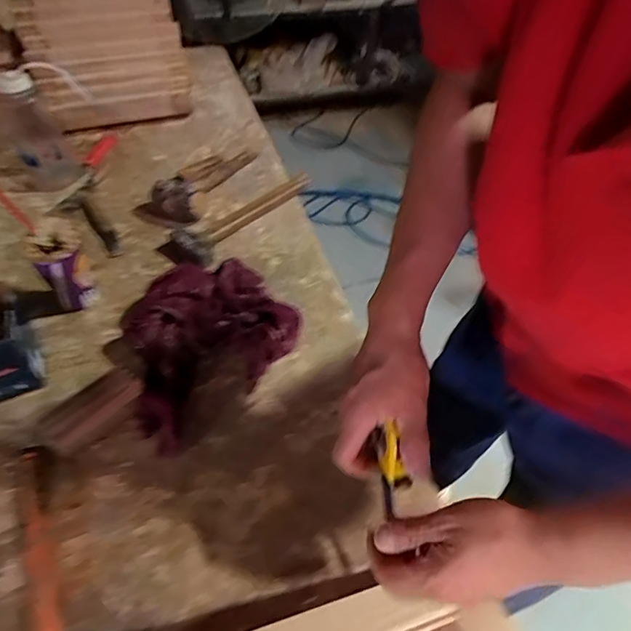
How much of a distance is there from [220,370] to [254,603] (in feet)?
1.04

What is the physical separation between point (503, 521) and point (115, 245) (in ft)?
2.90

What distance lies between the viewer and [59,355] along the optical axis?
73.9cm

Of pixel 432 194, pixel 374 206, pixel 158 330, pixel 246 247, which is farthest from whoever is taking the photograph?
pixel 374 206

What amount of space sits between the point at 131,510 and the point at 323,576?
247 mm

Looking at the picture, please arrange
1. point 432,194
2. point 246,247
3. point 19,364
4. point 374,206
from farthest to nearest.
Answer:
point 374,206 → point 246,247 → point 19,364 → point 432,194

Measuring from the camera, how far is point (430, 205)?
0.43 metres

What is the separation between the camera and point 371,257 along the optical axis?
7.717 ft

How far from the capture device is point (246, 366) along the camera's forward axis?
2.324 ft

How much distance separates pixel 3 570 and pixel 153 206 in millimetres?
727

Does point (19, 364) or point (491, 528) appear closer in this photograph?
point (491, 528)

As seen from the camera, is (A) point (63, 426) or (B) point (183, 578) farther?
(A) point (63, 426)

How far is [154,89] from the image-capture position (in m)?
1.50

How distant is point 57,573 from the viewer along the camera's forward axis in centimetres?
51.3

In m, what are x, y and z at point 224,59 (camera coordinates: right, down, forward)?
(-0.317, -0.888, 1.593)

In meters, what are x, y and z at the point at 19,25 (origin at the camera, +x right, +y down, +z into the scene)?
(-0.713, -0.701, 1.106)

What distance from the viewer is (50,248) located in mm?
727

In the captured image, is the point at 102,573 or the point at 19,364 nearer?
the point at 102,573

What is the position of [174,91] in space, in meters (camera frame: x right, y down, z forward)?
(-0.392, -0.625, 1.276)

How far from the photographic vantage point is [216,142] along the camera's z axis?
4.106ft

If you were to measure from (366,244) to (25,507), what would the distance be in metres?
2.01

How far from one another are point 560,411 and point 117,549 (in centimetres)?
52.8

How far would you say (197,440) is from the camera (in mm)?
635
